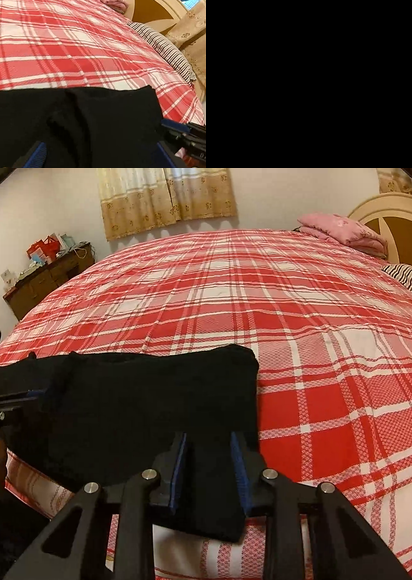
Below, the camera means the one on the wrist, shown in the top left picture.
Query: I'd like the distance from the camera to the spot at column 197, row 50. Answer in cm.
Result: 90.1 cm
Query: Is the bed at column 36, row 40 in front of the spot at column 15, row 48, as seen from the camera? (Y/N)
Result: N
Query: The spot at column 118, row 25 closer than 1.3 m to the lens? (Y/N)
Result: Y
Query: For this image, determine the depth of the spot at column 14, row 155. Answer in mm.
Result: 78 mm
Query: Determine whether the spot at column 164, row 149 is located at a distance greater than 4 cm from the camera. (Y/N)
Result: Y
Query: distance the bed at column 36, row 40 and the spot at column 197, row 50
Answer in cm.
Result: 114.7 cm
